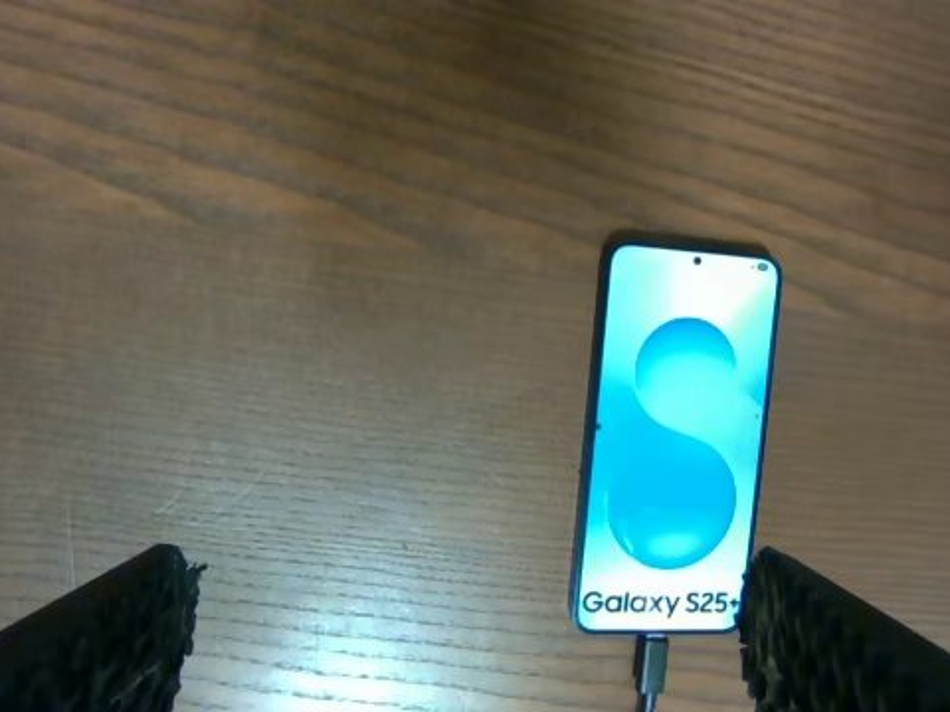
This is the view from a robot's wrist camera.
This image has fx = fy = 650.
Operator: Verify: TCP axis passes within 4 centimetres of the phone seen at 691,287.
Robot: no
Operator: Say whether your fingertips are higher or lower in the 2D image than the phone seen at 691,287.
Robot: lower
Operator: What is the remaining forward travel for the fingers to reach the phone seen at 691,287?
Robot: 17.1 centimetres
